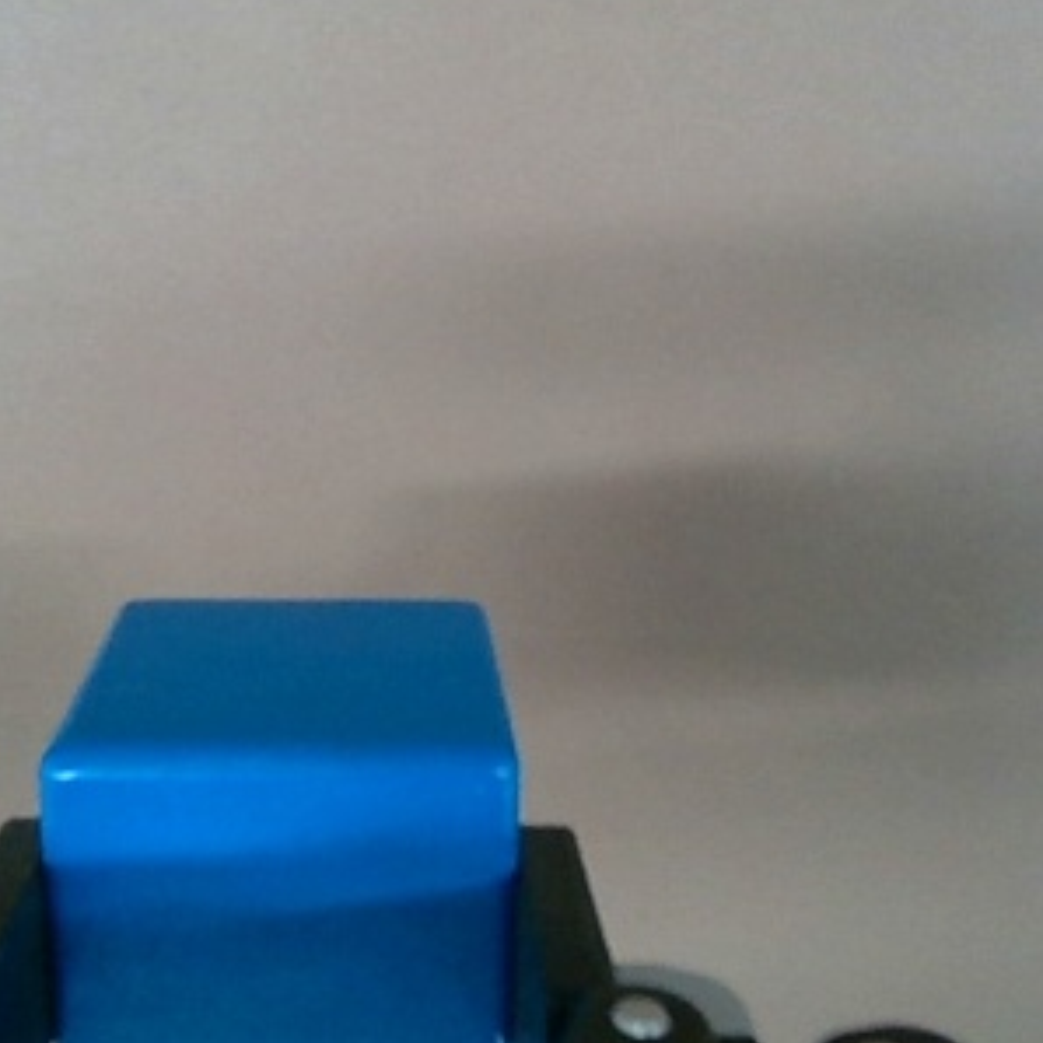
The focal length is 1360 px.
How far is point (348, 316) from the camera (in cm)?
32.4
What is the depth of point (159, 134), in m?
0.314
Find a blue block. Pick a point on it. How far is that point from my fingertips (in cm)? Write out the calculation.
Where the fingertips would meet: pixel (297, 901), depth ≈ 16.4 cm
Blue block: pixel (281, 778), depth ≈ 14.3 cm
Forward = object depth - fingertip depth = 14.3 - 16.4 = -2.1 cm
Right of the fingertips ≈ 0.0 cm
Down from the fingertips ≈ -2.1 cm
Total distance = √(forward² + right² + down²) = √((-2.1)² + 0.0² + (-2.1)²) = 3.0 cm
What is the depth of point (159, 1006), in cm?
14.7
